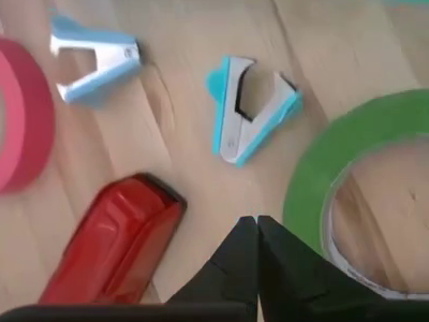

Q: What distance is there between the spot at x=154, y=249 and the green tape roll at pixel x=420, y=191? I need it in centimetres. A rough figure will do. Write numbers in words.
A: fifteen centimetres
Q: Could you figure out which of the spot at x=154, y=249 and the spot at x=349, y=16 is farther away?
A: the spot at x=154, y=249
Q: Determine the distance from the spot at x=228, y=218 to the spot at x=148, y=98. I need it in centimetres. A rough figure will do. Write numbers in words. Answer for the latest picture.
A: nine centimetres
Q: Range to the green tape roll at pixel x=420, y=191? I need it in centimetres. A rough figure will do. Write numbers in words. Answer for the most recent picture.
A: sixteen centimetres
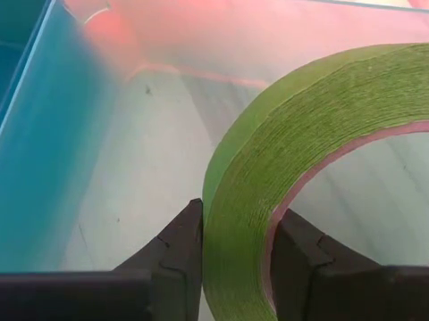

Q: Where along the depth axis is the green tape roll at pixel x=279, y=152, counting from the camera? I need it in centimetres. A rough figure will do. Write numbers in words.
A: nine centimetres
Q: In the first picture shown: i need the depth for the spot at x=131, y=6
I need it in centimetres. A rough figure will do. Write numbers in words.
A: twenty-two centimetres
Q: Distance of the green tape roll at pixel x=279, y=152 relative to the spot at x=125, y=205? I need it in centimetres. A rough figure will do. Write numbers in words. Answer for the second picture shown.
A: twelve centimetres
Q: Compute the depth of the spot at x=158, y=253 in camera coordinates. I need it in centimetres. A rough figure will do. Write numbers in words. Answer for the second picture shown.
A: six centimetres
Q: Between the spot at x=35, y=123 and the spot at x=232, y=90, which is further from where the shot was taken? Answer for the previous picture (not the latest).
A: the spot at x=35, y=123
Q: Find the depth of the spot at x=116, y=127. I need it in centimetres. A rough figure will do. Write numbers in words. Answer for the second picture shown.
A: nineteen centimetres
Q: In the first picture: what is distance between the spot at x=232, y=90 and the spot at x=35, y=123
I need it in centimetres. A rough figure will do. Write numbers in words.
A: fourteen centimetres
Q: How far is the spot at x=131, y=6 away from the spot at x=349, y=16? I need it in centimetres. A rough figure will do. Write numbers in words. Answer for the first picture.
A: thirteen centimetres
